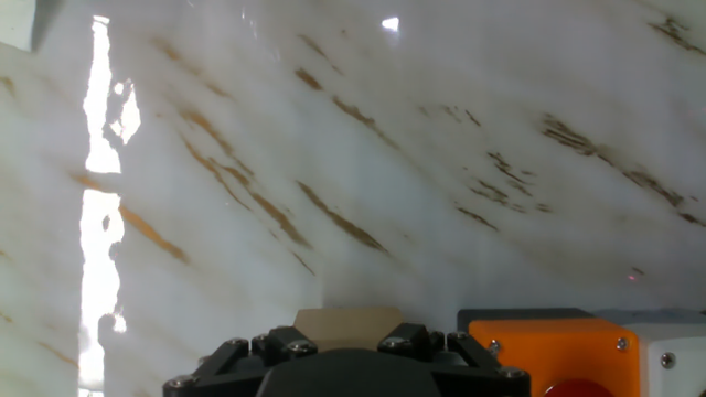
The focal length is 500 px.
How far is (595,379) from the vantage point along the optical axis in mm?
247

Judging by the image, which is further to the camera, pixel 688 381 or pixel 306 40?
pixel 306 40

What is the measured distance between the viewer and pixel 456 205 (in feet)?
1.030

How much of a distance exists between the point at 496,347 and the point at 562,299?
3.43 inches

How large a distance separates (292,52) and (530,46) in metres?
0.150

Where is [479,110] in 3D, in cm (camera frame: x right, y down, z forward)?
(7.8, -5.3, 31.6)

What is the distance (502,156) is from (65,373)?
0.304 meters

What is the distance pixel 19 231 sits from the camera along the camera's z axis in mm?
311

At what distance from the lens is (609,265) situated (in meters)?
0.313

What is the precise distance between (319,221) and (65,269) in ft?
0.525

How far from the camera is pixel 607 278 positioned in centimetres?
31.3

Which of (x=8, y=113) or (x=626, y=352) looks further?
(x=8, y=113)

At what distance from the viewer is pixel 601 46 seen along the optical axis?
1.040 ft

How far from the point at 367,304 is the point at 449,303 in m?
0.051

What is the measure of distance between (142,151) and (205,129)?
4.1 cm

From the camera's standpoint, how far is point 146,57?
31.5 cm

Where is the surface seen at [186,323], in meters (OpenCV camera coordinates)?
(-0.105, 0.081, 0.311)

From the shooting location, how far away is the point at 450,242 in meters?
0.313

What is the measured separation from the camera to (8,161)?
0.312 meters

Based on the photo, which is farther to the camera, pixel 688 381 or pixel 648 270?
pixel 648 270

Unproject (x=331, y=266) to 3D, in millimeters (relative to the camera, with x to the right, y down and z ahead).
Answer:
(-16, 45, 312)
